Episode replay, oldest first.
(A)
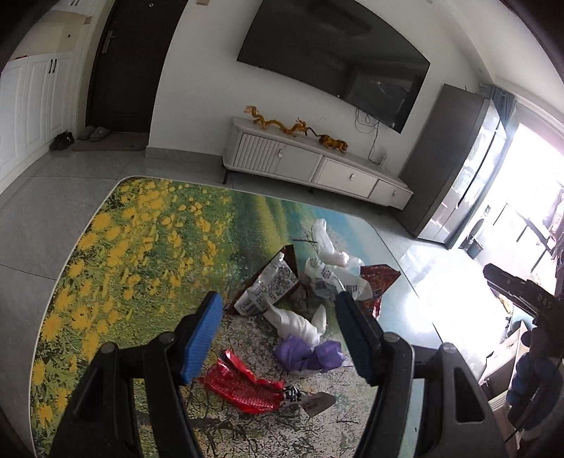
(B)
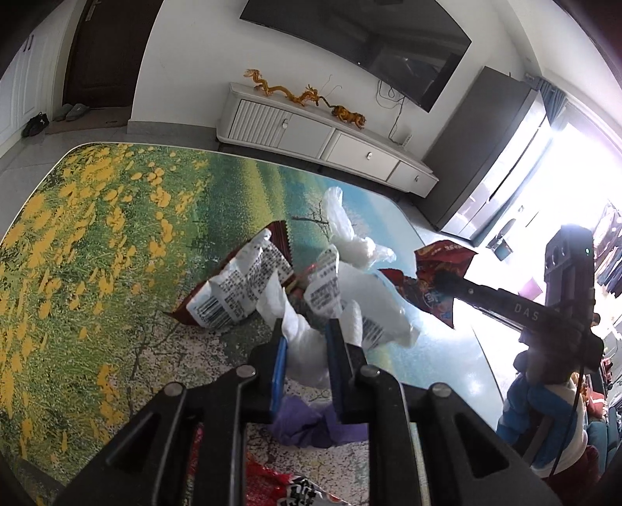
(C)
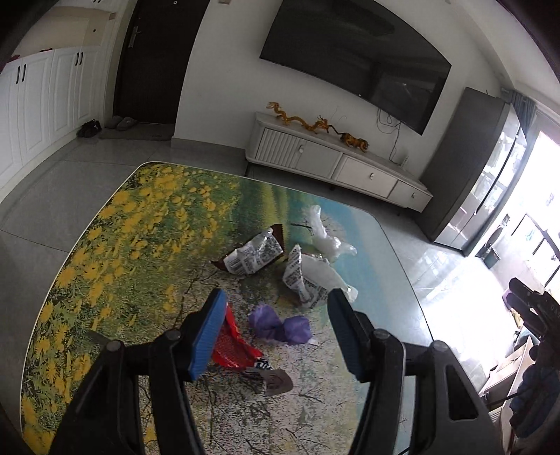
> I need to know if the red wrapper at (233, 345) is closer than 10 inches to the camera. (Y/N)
Y.
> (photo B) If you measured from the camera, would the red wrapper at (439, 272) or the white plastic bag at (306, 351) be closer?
Comparing how far the red wrapper at (439, 272) and the white plastic bag at (306, 351) are from the camera, the nearer is the white plastic bag.
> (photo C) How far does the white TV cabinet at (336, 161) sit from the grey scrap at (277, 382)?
The white TV cabinet at (336, 161) lies at a distance from the grey scrap at (277, 382) of about 59.1 inches.
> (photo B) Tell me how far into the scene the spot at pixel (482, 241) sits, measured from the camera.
The camera sees the spot at pixel (482, 241) at a depth of 92.7 inches.
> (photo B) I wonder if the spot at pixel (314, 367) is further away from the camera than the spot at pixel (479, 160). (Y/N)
N.
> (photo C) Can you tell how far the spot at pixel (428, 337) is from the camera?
From the lens, the spot at pixel (428, 337) is about 10.9 inches away.
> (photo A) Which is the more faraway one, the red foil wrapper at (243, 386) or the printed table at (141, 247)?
Between the red foil wrapper at (243, 386) and the printed table at (141, 247), the more distant from the lens is the printed table.
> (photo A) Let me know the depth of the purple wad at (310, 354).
Seen from the camera, the purple wad at (310, 354) lies at a depth of 7.2 inches.
